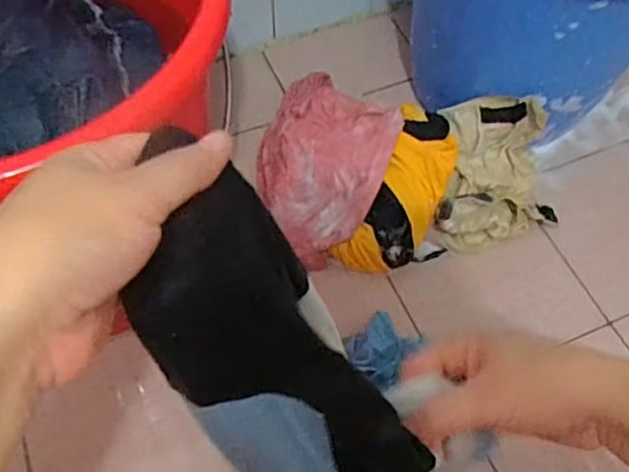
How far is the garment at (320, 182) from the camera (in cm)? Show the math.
Edges: (390, 107), (308, 270)
Real span ≈ 20.8 cm
Span in pixels = √((390 − 308)² + (270 − 107)²) = 182 px
Focal length ≈ 640 px
Depth = focal length × real span / span in pixels = 640 × 20.8 / 182 = 73.1 cm
